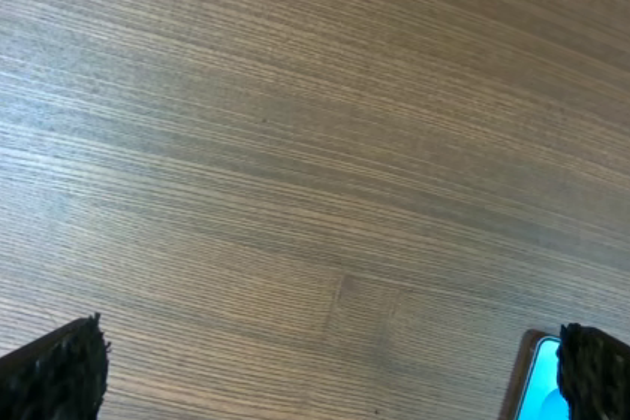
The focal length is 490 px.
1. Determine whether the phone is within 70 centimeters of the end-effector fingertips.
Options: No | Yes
Yes
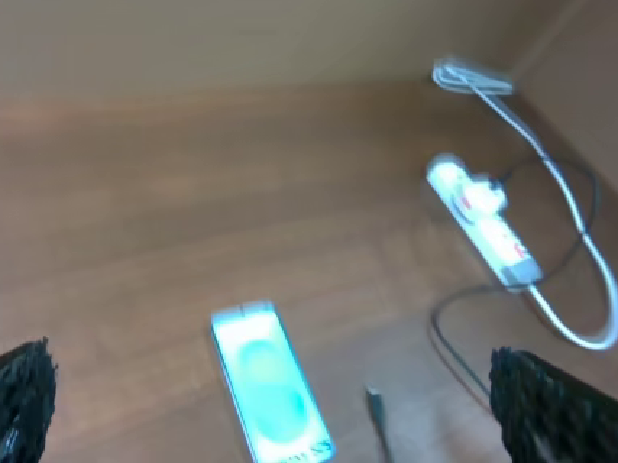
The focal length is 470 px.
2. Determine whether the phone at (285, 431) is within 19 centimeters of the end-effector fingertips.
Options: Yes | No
No
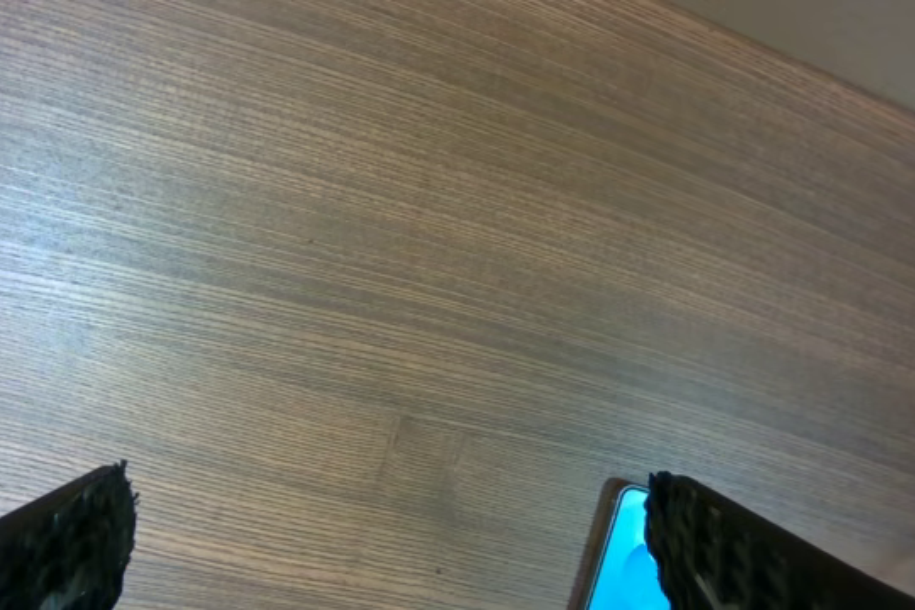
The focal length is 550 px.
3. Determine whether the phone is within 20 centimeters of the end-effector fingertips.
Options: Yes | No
No
